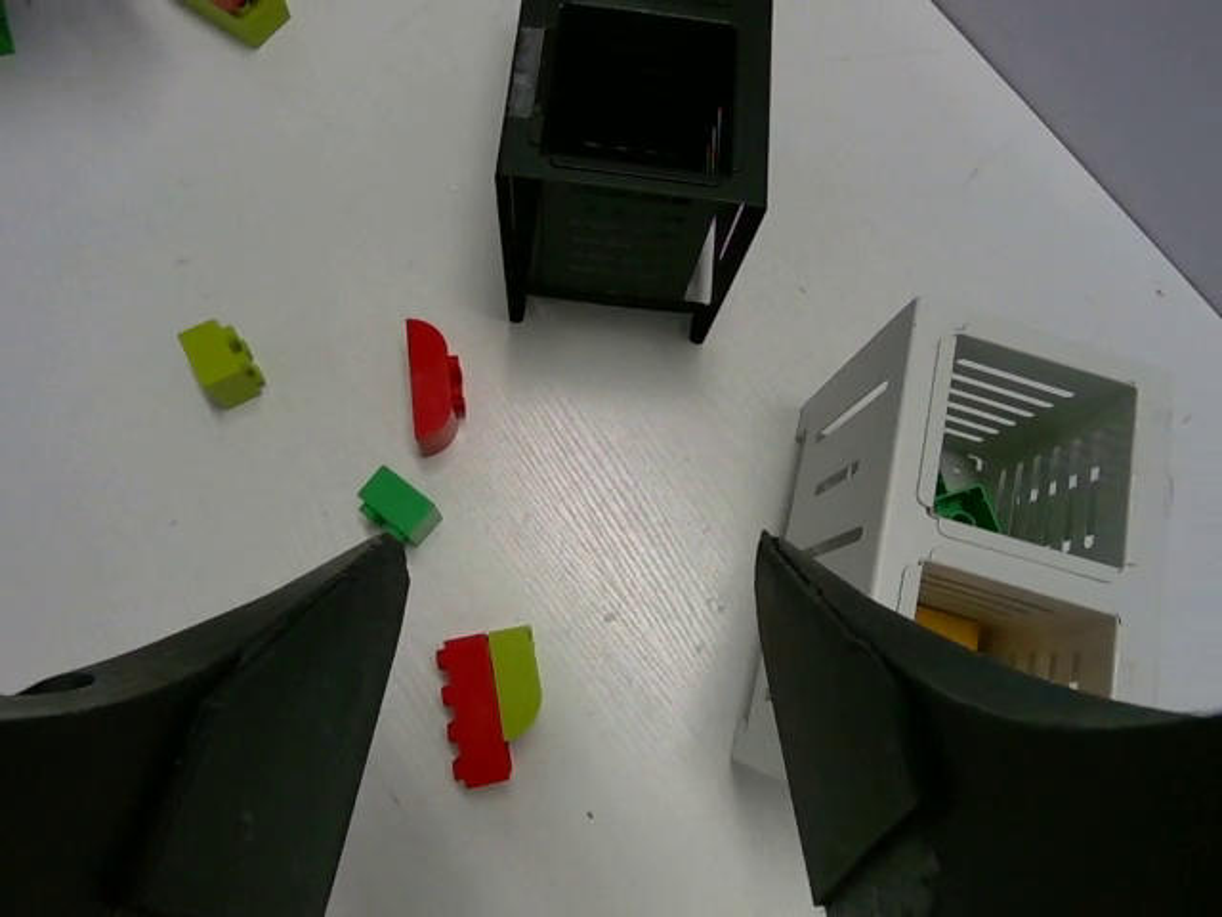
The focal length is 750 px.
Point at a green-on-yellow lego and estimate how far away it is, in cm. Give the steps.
Pixel: (226, 373)
Opposite edges: (201, 324), (242, 401)
Span in pixels = sqrt((242 - 201)^2 + (401 - 324)^2) = 87 px
True span: about 4.2 cm
Depth = focal length * true span / span in pixels = 750 * 4.2 / 87 = 36.2 cm
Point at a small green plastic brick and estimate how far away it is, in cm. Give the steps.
Pixel: (392, 505)
Opposite edges: (365, 483), (429, 533)
Span in pixels = sqrt((429 - 365)^2 + (533 - 483)^2) = 81 px
True span: about 3.7 cm
Depth = focal length * true span / span in pixels = 750 * 3.7 / 81 = 34.3 cm
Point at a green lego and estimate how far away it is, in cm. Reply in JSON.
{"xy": [260, 27], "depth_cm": 43.5}
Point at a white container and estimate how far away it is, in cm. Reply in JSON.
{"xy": [1037, 419], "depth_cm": 32.9}
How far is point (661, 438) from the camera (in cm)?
40.1
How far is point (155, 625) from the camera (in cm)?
35.3
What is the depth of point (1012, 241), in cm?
45.5
